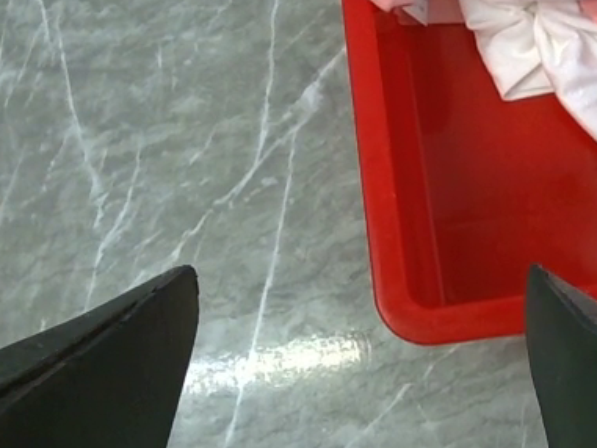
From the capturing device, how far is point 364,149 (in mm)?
248

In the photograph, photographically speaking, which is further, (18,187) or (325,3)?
(18,187)

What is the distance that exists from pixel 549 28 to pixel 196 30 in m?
0.215

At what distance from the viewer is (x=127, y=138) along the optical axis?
1.274 feet

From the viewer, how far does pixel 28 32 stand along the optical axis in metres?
0.438

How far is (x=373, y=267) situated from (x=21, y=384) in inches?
6.45

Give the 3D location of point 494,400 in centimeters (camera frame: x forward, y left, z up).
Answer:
(28.3, -9.2, -8.3)

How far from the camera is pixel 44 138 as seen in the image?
1.341 ft

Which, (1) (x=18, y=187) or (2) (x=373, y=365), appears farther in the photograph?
(1) (x=18, y=187)

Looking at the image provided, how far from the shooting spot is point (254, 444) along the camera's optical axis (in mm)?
315

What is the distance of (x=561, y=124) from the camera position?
0.300 meters

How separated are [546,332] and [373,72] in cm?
16.1

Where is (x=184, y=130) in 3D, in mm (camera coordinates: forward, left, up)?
(377, 67, 56)

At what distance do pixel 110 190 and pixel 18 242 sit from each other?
0.066 meters

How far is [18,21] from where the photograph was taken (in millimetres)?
444

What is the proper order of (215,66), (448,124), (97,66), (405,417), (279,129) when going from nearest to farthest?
(405,417), (448,124), (279,129), (215,66), (97,66)

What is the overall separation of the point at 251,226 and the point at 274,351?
7.0 centimetres

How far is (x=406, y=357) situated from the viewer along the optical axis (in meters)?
0.301

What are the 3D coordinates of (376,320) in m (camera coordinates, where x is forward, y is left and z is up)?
(0.310, -0.040, -0.049)

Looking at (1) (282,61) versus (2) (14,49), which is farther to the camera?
(2) (14,49)

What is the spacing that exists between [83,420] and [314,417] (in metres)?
0.223

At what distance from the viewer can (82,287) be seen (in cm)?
37.1

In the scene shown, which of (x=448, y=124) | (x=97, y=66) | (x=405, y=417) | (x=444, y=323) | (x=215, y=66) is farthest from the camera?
(x=97, y=66)
